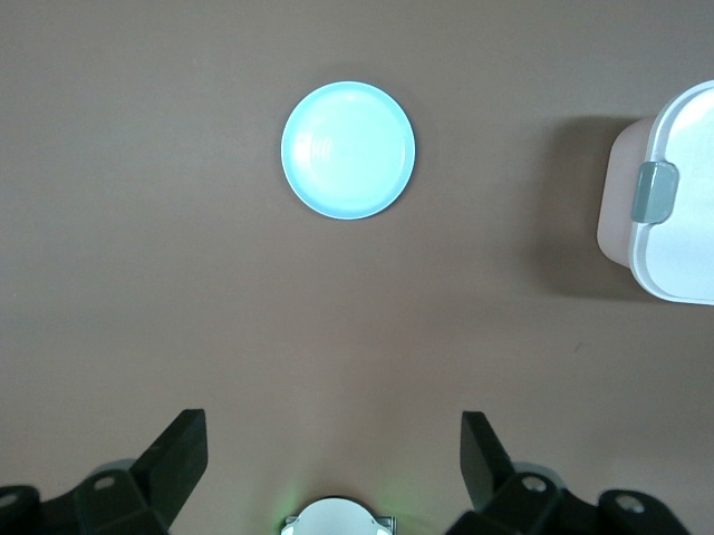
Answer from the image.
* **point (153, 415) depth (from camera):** 71.2 centimetres
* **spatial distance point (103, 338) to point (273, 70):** 49.2 centimetres
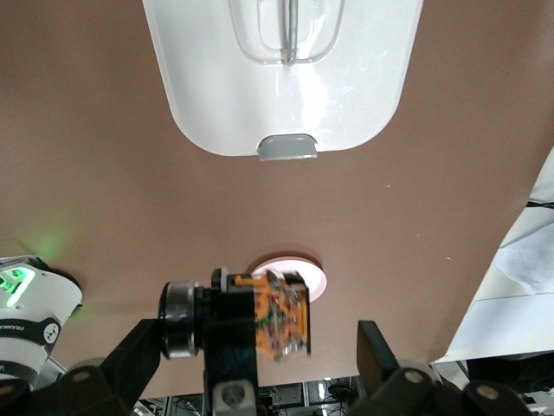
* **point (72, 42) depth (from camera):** 42.0 centimetres
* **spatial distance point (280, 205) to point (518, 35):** 43.1 centimetres
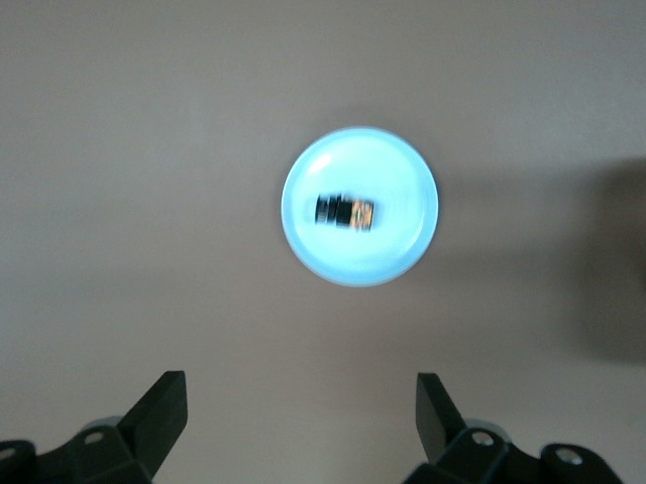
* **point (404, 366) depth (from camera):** 52.1 centimetres
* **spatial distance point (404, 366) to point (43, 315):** 51.2 centimetres
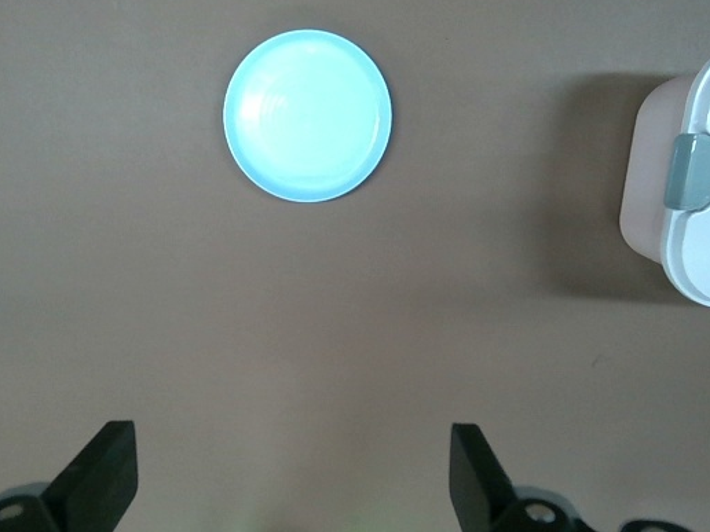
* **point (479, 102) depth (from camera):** 60.0 centimetres
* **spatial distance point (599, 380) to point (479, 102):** 37.1 centimetres
